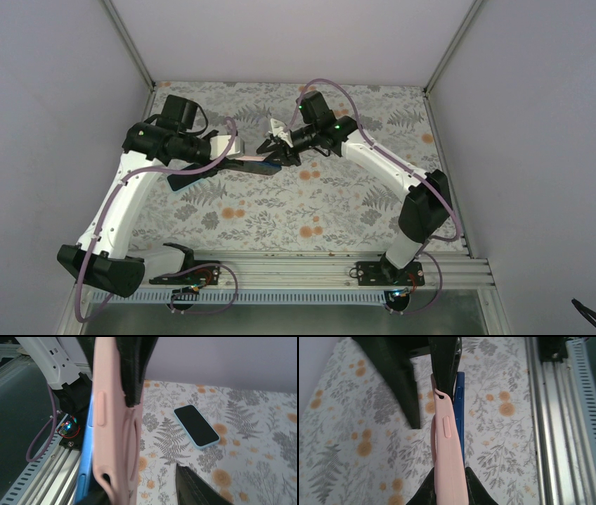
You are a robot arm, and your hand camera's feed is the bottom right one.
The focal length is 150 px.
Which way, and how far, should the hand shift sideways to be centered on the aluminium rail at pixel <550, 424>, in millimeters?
right: 245

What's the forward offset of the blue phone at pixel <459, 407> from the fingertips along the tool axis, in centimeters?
2.7

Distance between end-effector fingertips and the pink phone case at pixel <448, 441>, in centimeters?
3.0

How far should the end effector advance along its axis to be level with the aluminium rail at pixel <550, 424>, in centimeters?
25.9

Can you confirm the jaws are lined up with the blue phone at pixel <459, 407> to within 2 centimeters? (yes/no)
no

